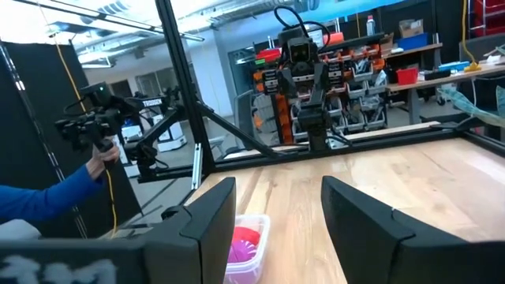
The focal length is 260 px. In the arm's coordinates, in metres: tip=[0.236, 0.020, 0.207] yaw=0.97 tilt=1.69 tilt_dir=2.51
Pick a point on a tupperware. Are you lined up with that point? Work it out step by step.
Tupperware: at (245, 244)
Going straight down, the gripper lands: below the image
Offset right in the image ~ -0.062 m
Offset up in the image ~ 0.214 m
Image right, in the arm's axes = (cos(yaw), sin(yaw)) = (cos(0.97), sin(0.97)) = (0.565, 0.825)
Image up, in the arm's axes = (-sin(yaw), cos(yaw)) = (-0.825, 0.565)
Move = offset right * image right + offset up * image up = -0.062 * (0.565, 0.825) + 0.214 * (-0.825, 0.565) = (-0.212, 0.070) m
Goal = tip + move = (0.236, 0.020) + (-0.212, 0.070) = (0.024, 0.090) m
Distance to move = sqrt((-0.212)**2 + 0.070**2) = 0.223 m
Lined up (within 0.02 m)? 0.223 >= 0.02, so no
